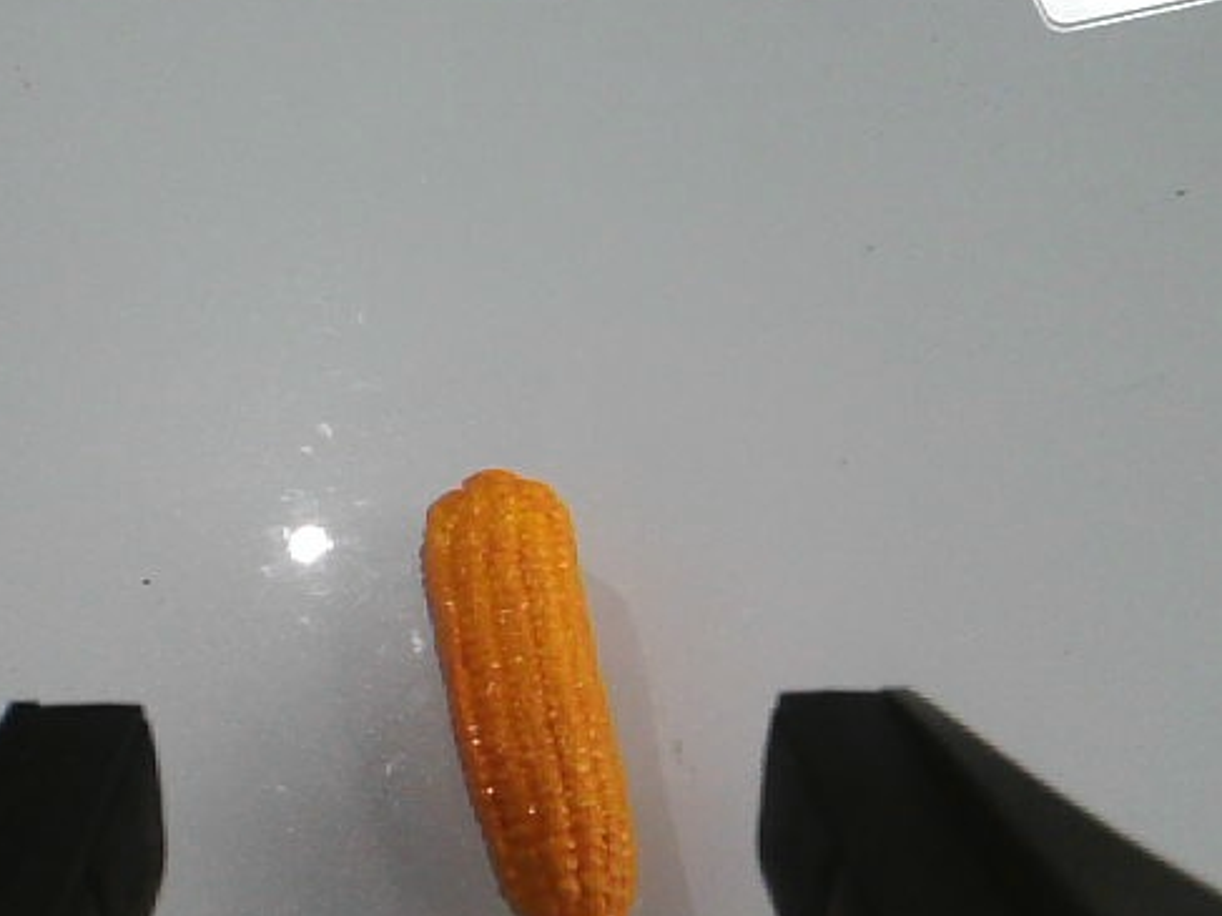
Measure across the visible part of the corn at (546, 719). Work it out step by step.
True size ~ 4.0 cm
Endpoints: (455, 738), (605, 707)
Size in the image = sqrt((605 - 455)**2 + (738 - 707)**2) = 153 px
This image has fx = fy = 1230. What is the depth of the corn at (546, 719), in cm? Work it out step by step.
Depth = focal length * true size / size in the image = 1230 * 4.0 / 153 = 32.2 cm
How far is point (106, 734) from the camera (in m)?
0.103
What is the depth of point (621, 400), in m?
0.414
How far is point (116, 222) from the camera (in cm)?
51.0
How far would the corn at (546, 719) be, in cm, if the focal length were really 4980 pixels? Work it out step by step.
Depth = focal length * true size / size in the image = 4980 * 4.0 / 153 = 130.2 cm
